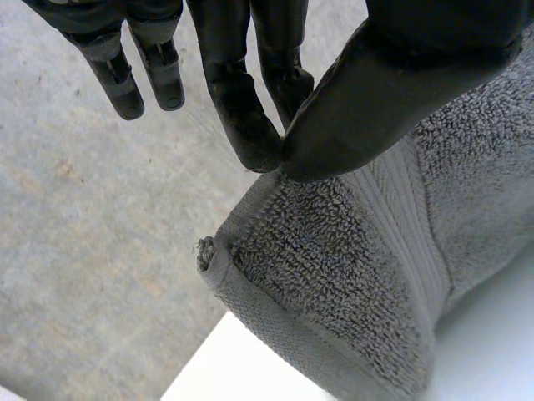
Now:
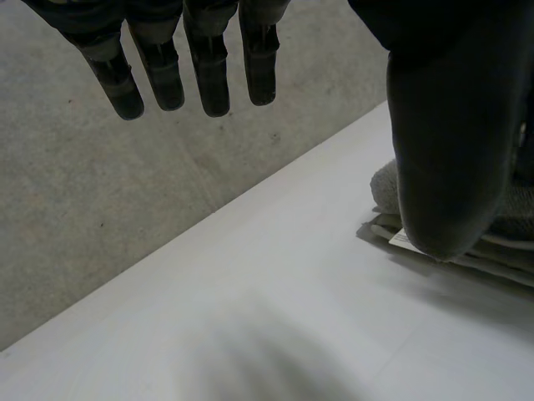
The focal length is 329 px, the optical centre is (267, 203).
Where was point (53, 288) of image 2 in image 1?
[186, 329]
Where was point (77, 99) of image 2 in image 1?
[155, 157]
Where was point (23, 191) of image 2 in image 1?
[138, 251]
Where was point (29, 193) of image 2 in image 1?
[143, 251]
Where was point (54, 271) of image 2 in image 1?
[182, 313]
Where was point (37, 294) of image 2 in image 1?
[175, 337]
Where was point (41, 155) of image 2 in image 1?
[142, 216]
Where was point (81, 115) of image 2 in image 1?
[163, 169]
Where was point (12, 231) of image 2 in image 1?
[140, 289]
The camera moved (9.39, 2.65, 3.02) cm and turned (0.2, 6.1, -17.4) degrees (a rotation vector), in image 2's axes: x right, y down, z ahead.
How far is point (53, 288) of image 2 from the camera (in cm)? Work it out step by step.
In image 1: (186, 329)
Lens distortion: small
With the camera's turn undone = (186, 329) rotated by (-0.2, -6.1, 17.4) degrees = (112, 299)
Parallax in x = 112 − 53 = 59 px
Pixels from centre = 112 − 267 = -155 px
Depth = (focal length × move right − pixels from centre × move ahead) ÷ parallax = (329 × 9.39 − (-155) × 3.02) ÷ 59 = (3089.31 − (-468.1)) ÷ 59 = 3557.41 ÷ 59 = 60.3 cm
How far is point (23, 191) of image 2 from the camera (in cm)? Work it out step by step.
In image 1: (138, 251)
Lens distortion: small
With the camera's turn undone = (138, 251) rotated by (-0.2, -6.1, 17.4) degrees = (87, 206)
Parallax in x = 87 − 23 = 64 px
Pixels from centre = 87 − 267 = -180 px
Depth = (focal length × move right − pixels from centre × move ahead) ÷ parallax = (329 × 9.39 − (-180) × 3.02) ÷ 64 = (3089.31 − (-543.6)) ÷ 64 = 3632.91 ÷ 64 = 56.8 cm
